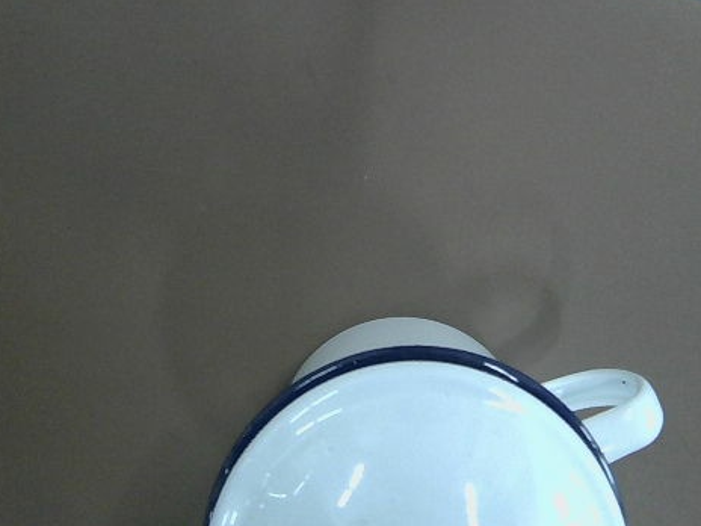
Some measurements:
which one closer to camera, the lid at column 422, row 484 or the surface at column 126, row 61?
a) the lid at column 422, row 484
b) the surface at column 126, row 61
a
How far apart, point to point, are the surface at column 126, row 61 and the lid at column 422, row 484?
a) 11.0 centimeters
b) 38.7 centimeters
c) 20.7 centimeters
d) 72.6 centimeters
c
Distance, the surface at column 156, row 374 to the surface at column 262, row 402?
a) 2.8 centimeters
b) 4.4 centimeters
b
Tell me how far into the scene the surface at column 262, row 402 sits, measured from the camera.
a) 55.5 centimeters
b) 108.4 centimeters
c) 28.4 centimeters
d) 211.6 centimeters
c
